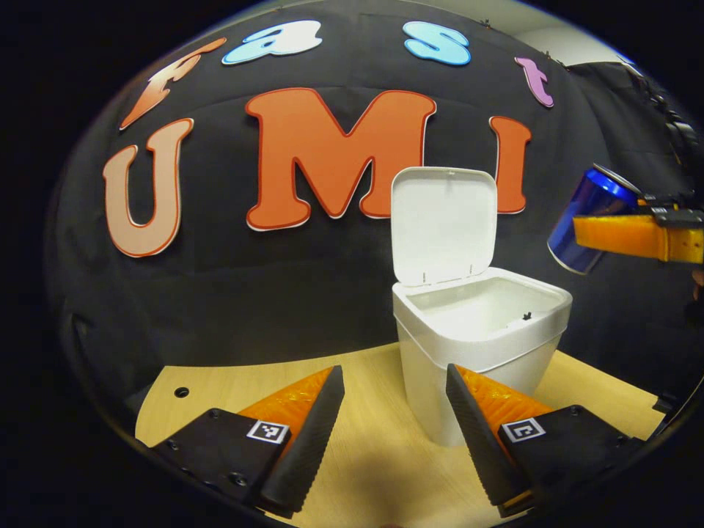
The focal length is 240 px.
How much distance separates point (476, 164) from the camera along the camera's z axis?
17.08 inches

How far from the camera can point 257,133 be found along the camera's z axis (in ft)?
1.083

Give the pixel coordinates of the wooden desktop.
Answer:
(365, 469)

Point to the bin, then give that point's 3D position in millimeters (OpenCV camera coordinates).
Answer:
(474, 352), at (106, 90, 174)

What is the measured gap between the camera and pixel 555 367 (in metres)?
0.370

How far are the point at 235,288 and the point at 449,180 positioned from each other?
1.493 feet

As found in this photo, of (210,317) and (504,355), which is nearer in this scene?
(504,355)

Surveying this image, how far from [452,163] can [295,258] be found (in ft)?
1.284

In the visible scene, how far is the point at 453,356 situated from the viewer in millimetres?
184

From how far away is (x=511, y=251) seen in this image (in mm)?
527

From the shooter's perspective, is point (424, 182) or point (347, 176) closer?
point (424, 182)

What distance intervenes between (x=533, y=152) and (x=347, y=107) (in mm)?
530

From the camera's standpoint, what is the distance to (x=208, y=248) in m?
0.396

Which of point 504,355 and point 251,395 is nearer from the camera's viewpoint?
point 504,355

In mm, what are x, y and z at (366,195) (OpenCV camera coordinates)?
(23, -145, 421)

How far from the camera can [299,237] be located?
0.435 metres

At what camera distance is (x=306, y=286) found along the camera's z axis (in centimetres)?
48.0

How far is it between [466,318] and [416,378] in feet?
0.552

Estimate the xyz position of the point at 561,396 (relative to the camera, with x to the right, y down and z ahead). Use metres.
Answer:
(0.447, 0.343, 0.280)

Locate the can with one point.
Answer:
(571, 240)
